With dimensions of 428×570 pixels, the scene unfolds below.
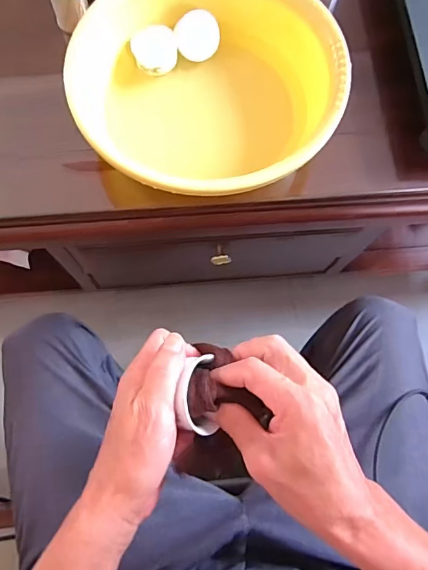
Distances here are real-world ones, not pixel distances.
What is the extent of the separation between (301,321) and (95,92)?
2.333 feet

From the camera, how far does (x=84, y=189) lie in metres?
0.835

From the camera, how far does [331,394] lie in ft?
1.022

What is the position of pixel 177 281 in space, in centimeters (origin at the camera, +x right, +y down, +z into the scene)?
(-8.2, -1.1, 97.0)

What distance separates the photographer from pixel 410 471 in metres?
0.488

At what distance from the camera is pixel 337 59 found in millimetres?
461

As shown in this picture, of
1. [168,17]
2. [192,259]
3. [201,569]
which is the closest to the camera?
[201,569]

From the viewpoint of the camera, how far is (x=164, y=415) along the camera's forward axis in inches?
12.00

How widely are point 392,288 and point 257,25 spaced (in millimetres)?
715

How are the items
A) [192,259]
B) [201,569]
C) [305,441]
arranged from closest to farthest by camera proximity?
[305,441] → [201,569] → [192,259]

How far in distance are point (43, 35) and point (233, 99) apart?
41.5cm

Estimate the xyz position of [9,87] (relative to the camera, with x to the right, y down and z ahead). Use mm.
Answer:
(-350, -338, 717)

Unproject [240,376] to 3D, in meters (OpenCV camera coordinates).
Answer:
(0.018, 0.062, 0.313)

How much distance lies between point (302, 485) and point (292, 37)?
0.472 meters

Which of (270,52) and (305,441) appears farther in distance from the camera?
(270,52)

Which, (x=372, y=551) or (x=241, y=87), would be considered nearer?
(x=372, y=551)

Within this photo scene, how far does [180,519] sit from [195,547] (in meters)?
0.027

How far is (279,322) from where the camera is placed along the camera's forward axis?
1.053 meters

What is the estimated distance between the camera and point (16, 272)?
0.804 meters

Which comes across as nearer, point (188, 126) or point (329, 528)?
point (329, 528)

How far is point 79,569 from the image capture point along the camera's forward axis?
28.8 cm

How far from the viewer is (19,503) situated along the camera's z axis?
19.02 inches

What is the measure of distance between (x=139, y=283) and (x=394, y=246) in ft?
1.711
